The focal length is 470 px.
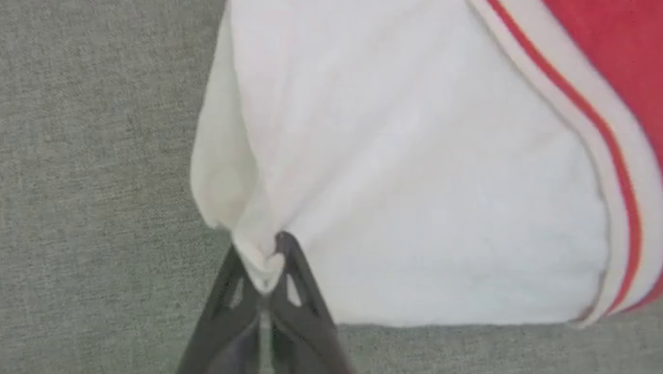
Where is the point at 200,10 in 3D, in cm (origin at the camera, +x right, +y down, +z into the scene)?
(-4.2, -5.7, 14.8)

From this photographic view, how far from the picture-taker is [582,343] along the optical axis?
159 millimetres

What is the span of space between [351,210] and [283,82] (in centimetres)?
4.0

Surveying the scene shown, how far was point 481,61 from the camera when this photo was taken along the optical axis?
0.150 meters

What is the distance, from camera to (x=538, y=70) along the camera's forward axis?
0.151 metres

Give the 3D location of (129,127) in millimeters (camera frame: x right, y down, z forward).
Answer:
(-65, -20, 143)

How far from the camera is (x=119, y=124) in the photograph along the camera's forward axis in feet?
0.468

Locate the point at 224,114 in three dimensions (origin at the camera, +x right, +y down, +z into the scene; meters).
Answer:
(-0.030, -0.021, 0.129)

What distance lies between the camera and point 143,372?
13.9 cm

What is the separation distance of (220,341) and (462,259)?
8.3 centimetres

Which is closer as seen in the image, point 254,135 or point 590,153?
point 254,135

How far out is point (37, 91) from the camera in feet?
0.462

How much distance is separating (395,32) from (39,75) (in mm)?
115

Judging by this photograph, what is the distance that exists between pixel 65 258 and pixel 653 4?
199mm

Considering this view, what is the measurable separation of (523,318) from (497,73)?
0.074 m

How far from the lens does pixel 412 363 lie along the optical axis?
151 millimetres

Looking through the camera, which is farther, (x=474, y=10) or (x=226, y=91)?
(x=474, y=10)

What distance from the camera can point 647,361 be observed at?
0.162 m

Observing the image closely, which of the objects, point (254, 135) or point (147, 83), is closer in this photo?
point (254, 135)

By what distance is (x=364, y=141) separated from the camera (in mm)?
135

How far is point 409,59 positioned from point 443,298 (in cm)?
7.0
